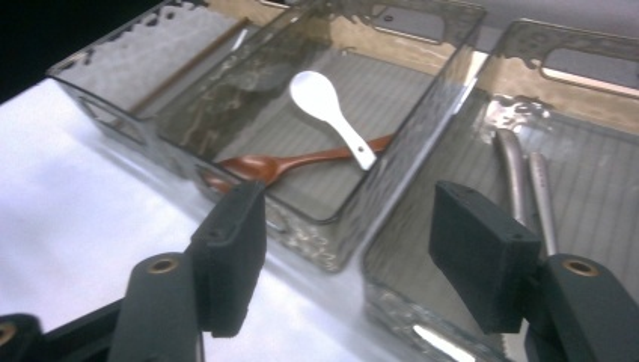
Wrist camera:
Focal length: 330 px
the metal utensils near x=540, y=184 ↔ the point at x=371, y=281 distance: 18.9 cm
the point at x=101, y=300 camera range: 24.3 cm
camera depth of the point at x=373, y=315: 20.9 cm
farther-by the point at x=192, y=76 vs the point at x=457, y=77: 11.5 cm
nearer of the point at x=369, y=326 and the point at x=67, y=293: the point at x=369, y=326
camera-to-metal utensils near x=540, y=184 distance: 25.8 cm
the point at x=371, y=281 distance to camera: 15.3 cm
